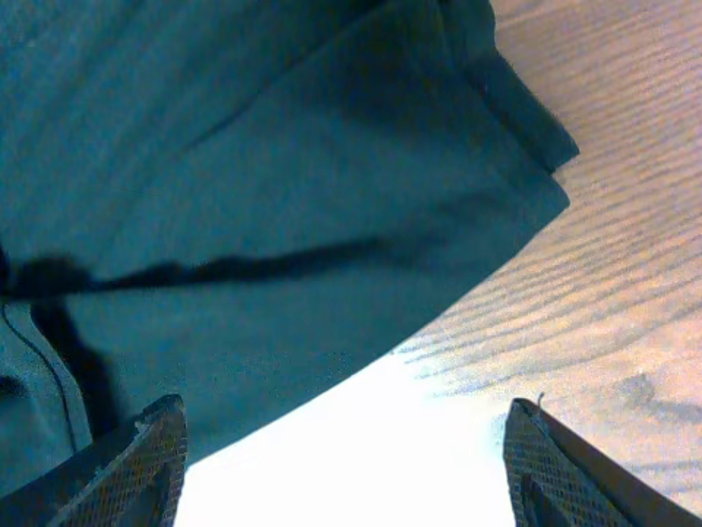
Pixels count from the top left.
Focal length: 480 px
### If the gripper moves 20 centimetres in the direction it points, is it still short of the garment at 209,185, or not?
No.

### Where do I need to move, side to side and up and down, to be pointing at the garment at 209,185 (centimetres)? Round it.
left: 7, then up: 1

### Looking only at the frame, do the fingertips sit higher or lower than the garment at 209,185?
Lower.

